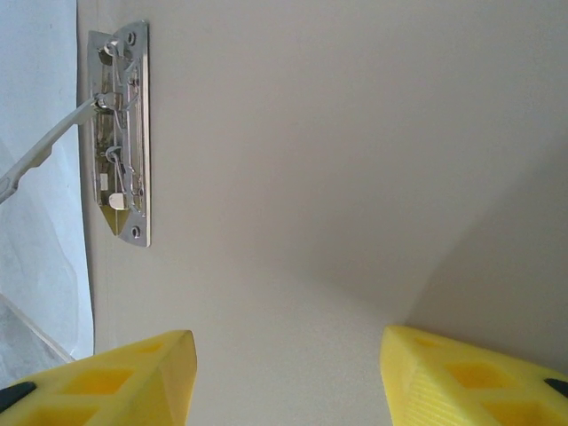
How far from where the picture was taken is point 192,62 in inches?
5.25

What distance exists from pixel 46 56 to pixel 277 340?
233mm

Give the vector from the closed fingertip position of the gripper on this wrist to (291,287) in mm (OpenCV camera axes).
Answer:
(1, -11, 19)

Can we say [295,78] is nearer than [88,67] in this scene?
Yes

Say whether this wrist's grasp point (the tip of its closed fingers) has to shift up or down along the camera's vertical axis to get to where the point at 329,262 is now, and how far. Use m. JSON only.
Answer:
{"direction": "up", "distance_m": 0.021}

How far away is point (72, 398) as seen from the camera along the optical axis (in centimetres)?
6.0

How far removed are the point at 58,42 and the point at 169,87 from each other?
4.82 inches

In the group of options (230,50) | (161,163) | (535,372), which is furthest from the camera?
(161,163)

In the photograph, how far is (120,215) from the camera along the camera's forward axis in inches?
6.97

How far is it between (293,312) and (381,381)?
0.033 m

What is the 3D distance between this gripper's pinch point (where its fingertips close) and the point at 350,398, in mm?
29

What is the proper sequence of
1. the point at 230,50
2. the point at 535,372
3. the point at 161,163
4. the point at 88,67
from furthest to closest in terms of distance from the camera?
the point at 88,67 → the point at 161,163 → the point at 230,50 → the point at 535,372

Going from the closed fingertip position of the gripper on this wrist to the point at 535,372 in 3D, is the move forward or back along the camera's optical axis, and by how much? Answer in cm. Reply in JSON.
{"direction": "back", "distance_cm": 2.8}

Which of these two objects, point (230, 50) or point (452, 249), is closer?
point (452, 249)

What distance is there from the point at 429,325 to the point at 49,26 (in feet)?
0.874

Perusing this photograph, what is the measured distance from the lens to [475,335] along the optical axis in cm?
8.0

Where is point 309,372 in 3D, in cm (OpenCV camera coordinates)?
(0.8, 5.1, 11.1)

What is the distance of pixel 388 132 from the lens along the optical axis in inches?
3.51

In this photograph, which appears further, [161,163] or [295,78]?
[161,163]

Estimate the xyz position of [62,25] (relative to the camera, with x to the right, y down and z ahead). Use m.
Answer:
(-0.131, -0.111, 0.202)

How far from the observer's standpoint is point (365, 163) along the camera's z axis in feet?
0.308

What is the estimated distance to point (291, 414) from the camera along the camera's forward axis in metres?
0.118

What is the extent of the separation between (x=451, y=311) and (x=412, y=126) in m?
0.046

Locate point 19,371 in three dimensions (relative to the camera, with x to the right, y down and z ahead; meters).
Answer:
(-0.265, 0.157, 0.341)

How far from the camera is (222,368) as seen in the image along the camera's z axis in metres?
0.139

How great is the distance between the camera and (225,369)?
0.450ft

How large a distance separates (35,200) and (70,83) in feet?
0.350
